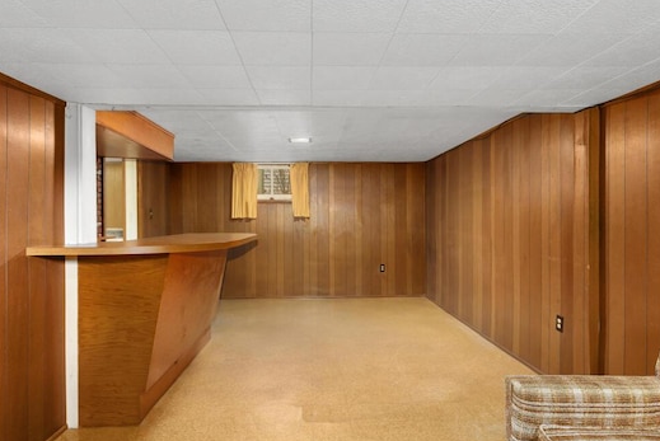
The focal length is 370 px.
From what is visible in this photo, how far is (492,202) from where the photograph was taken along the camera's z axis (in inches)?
150

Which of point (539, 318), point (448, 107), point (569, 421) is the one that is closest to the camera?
point (569, 421)

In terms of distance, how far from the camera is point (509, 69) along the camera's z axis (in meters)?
1.95

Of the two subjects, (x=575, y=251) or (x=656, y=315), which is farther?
(x=575, y=251)

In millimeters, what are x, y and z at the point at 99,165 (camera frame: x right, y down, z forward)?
(-2520, -595, 3924)

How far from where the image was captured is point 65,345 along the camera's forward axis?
2177 mm

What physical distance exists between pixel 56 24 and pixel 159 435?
216 cm

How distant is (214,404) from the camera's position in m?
2.47

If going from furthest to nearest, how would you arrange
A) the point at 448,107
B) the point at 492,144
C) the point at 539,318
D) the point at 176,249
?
the point at 492,144 > the point at 539,318 > the point at 448,107 > the point at 176,249

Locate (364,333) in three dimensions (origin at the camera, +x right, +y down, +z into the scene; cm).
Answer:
(38, 126, 406)

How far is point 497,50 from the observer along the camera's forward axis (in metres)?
1.72

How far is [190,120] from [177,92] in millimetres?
965

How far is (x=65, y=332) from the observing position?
85.6 inches

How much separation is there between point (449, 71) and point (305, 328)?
3173 mm

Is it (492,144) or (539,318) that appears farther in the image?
(492,144)

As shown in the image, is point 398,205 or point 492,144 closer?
point 492,144

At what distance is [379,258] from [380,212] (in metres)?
0.73

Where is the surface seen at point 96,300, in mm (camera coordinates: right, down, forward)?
(-1427, 489, 2165)

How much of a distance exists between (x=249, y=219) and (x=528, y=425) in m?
4.76

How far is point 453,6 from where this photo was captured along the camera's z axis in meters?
1.37

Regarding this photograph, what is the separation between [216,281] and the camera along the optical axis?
3.43 meters

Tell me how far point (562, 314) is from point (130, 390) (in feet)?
10.1

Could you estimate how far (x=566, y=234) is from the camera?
277 cm
